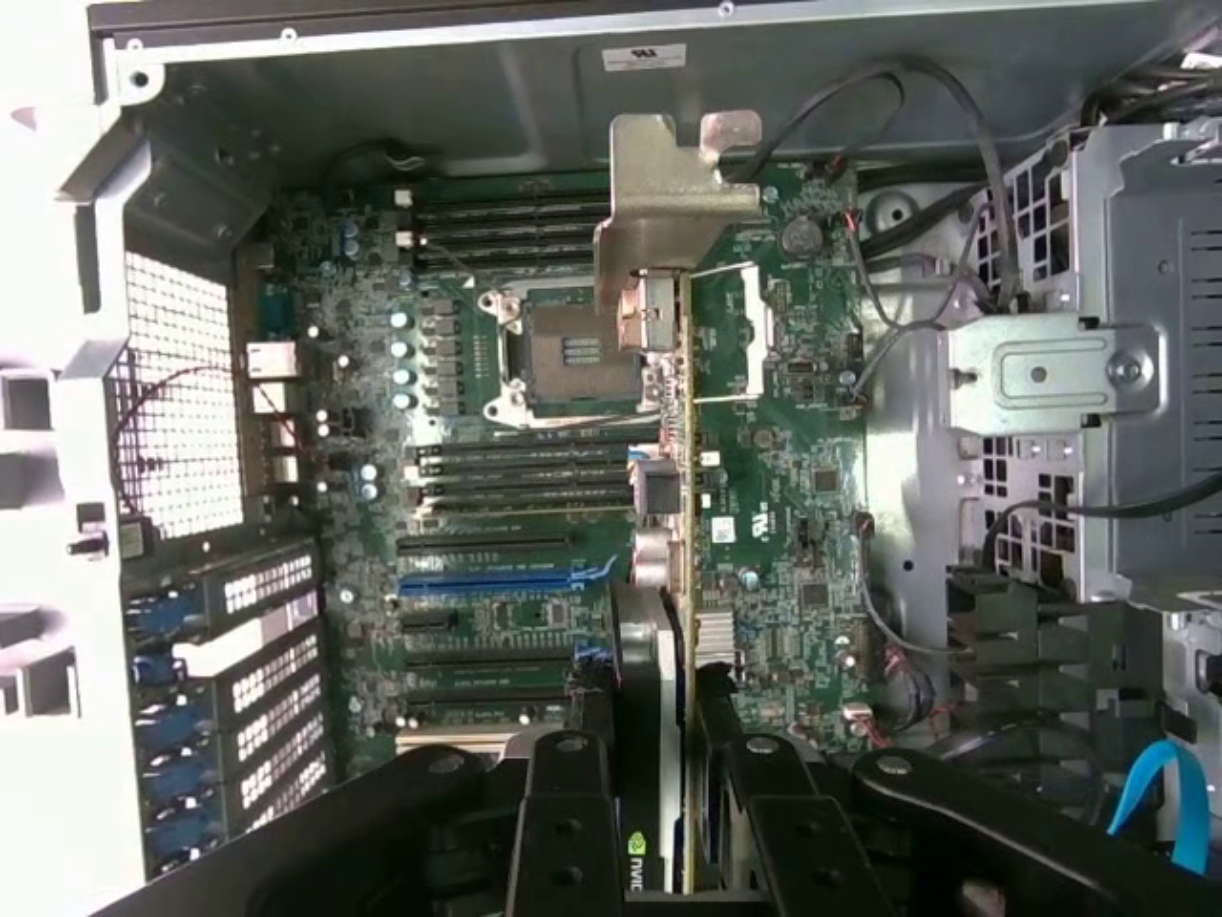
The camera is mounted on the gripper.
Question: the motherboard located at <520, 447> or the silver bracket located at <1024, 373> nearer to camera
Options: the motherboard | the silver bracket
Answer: the silver bracket

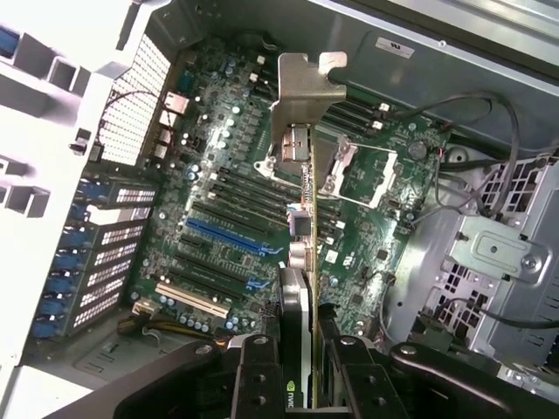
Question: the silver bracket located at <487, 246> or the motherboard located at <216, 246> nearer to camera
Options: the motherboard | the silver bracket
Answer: the silver bracket

